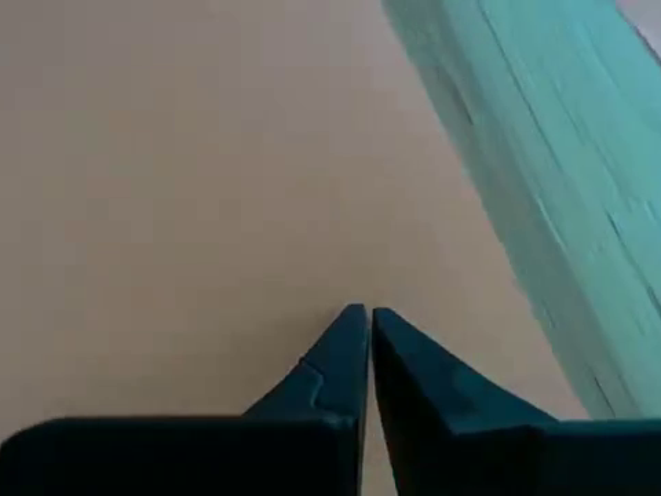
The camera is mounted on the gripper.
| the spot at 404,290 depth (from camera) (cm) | 12.0 |
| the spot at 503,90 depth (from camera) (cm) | 12.6 |
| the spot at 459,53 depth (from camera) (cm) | 12.9 |
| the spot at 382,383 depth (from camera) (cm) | 8.9 |
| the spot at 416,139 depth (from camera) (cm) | 12.5 |
